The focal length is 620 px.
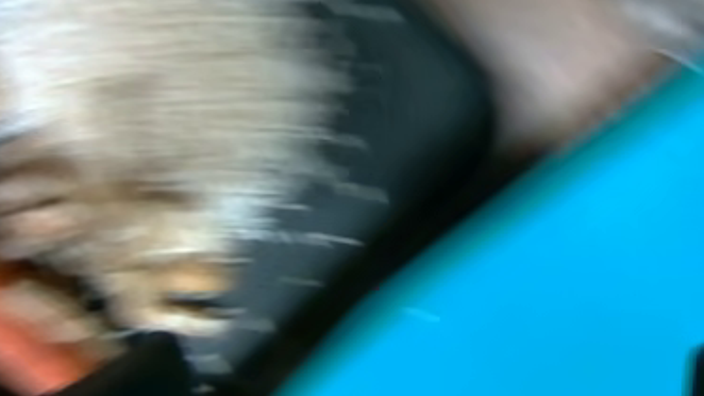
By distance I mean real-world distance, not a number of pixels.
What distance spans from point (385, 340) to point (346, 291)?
0.03m

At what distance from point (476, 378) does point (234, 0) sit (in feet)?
0.55

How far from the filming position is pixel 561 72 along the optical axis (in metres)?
0.20

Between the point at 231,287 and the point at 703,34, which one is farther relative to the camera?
the point at 231,287

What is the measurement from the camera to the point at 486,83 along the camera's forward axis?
0.21m

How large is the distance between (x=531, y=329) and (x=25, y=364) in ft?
0.57

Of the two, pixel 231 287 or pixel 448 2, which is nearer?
pixel 448 2

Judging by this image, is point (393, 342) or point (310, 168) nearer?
point (310, 168)

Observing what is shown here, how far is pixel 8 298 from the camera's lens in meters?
0.21

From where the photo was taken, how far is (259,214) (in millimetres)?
220

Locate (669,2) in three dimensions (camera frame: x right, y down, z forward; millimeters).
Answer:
(108, -66, 191)

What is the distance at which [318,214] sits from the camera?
0.721ft

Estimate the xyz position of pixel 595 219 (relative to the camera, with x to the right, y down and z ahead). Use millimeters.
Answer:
(91, 8, 221)

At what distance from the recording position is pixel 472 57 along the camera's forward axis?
0.20 meters

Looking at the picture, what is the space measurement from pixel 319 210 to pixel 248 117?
4.0 cm

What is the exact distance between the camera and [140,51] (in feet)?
0.65

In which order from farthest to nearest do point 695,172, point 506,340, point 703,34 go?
point 506,340
point 695,172
point 703,34

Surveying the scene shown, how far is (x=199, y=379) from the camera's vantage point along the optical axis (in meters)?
0.24

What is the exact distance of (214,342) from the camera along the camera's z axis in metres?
0.24

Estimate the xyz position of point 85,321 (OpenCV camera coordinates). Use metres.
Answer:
(-0.088, 0.041, 0.223)

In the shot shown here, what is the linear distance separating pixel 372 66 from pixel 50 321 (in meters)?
0.13

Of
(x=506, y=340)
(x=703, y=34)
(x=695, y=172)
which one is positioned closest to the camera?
(x=703, y=34)

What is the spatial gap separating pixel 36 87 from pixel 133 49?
0.102 ft
